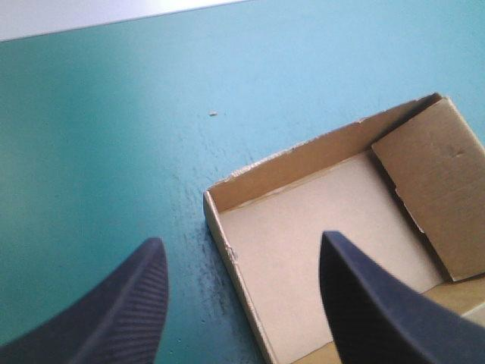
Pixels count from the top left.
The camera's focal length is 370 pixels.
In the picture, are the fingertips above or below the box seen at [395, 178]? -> below
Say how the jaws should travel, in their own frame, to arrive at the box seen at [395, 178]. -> right 193mm, then down 111mm, then forward 326mm
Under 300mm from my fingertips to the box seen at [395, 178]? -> no
